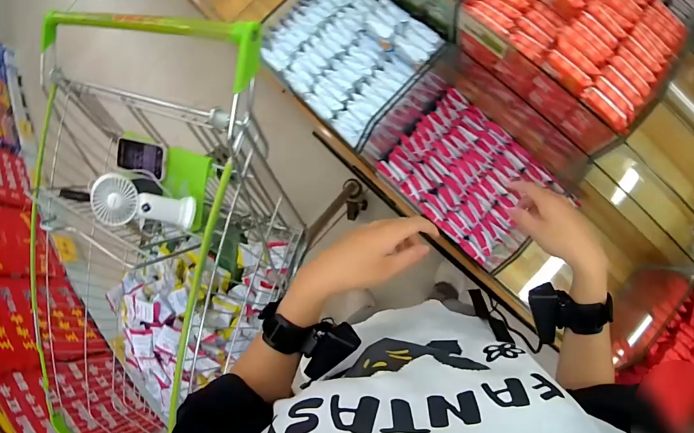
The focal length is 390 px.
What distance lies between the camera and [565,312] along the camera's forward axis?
14.59 inches

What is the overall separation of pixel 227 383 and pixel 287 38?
1.933ft

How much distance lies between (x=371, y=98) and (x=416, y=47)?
0.382 feet

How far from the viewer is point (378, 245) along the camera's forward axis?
0.38 metres

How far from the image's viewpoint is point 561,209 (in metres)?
0.37

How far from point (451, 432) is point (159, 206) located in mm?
602

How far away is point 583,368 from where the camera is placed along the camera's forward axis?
0.36 m

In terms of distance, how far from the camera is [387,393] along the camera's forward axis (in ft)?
0.89

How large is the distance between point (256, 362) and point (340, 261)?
136mm

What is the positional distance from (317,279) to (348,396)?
135 millimetres

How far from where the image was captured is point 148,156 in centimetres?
72.4

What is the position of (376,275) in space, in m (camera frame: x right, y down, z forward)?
(0.027, 0.058, 0.379)

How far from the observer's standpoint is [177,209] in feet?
2.22

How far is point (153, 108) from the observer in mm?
600

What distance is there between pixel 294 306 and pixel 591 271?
29.8 cm

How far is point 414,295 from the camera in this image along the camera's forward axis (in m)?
1.33

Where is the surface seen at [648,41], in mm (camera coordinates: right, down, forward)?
(404, -218, 374)

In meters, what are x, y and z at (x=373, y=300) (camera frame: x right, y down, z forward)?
(0.086, 0.298, 1.368)
